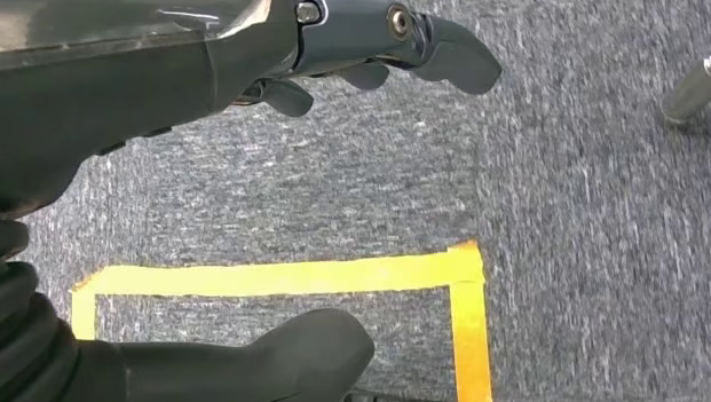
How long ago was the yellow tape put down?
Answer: I can't tell from the photo when the tape was put down.
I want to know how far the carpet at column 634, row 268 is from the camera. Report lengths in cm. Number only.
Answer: 45.9
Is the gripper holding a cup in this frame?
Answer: No, there's no cup in the gripper.
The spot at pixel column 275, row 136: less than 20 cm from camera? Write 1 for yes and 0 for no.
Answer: 0
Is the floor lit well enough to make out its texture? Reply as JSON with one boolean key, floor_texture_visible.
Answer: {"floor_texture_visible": true}
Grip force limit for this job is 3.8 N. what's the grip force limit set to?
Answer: 3.8 N
